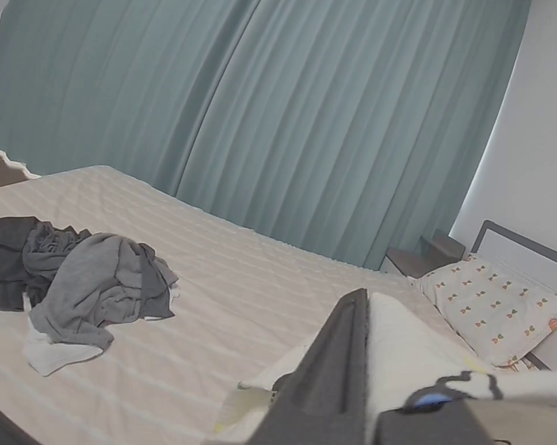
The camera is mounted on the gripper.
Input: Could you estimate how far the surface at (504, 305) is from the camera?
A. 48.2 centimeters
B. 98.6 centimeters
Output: B. 98.6 centimeters
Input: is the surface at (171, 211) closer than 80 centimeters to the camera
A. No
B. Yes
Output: A. No
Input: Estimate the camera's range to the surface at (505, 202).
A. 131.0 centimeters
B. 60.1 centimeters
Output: A. 131.0 centimeters
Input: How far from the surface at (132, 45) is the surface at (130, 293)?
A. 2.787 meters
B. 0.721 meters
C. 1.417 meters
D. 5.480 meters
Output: C. 1.417 meters
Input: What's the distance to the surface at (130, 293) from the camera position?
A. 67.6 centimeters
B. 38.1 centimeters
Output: A. 67.6 centimeters
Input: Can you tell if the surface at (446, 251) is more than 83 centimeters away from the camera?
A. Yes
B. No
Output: A. Yes
